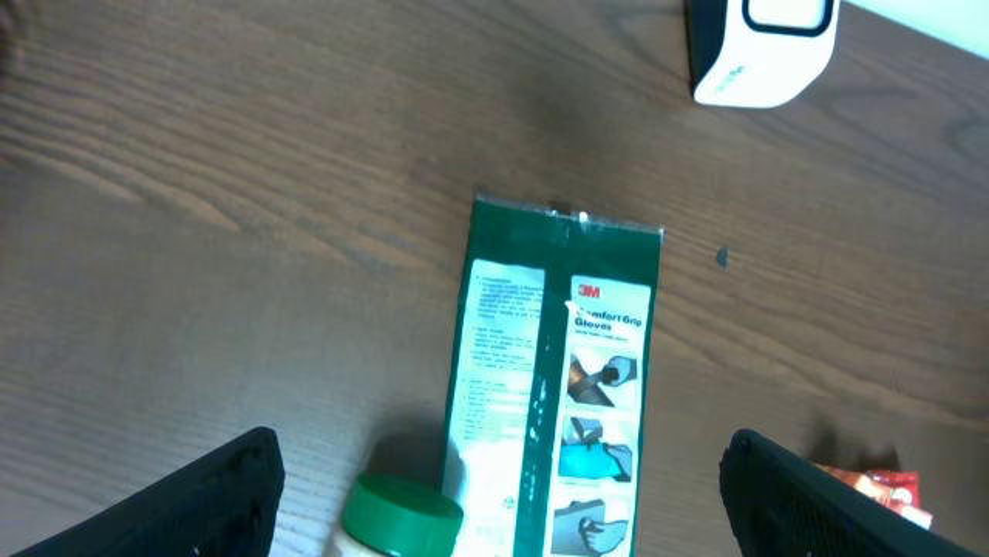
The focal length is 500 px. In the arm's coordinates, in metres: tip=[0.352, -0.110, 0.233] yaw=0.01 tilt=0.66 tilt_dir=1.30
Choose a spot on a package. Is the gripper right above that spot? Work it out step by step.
Package: at (561, 269)
Spot straight below the gripper: (417, 392)
Offset right in the picture ≈ 0.096 m
Offset up in the picture ≈ 0.084 m
Picture right, in the arm's axes = (cos(yaw), sin(yaw)) = (cos(0.01), sin(0.01)) = (1.000, 0.010)
Picture up, in the arm's axes = (-sin(yaw), cos(yaw)) = (-0.010, 1.000)
Move = offset right × picture right + offset up × picture up = 0.096 × (1.000, 0.010) + 0.084 × (-0.010, 1.000) = (0.095, 0.085) m
Goal = tip + move = (0.352, -0.110) + (0.095, 0.085) = (0.447, -0.025) m
Distance to move = √(0.095² + 0.085²) = 0.127 m
Lined up (within 0.02 m)? 0.127 ≥ 0.02, so no
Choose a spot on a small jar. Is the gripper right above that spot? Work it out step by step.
Small jar: at (399, 519)
Spot straight below the gripper: (417, 392)
Offset right in the picture ≈ -0.012 m
Offset up in the picture ≈ -0.060 m
Picture right, in the arm's axes = (cos(yaw), sin(yaw)) = (cos(0.01), sin(0.01)) = (1.000, 0.010)
Picture up, in the arm's axes = (-sin(yaw), cos(yaw)) = (-0.010, 1.000)
Move = offset right × picture right + offset up × picture up = -0.012 × (1.000, 0.010) + (-0.060) × (-0.010, 1.000) = (-0.011, -0.060) m
Goal = tip + move = (0.352, -0.110) + (-0.011, -0.060) = (0.341, -0.170) m
Distance to move = √((-0.011)² + (-0.060)²) = 0.061 m
Lined up (within 0.02 m)? 0.061 ≥ 0.02, so no
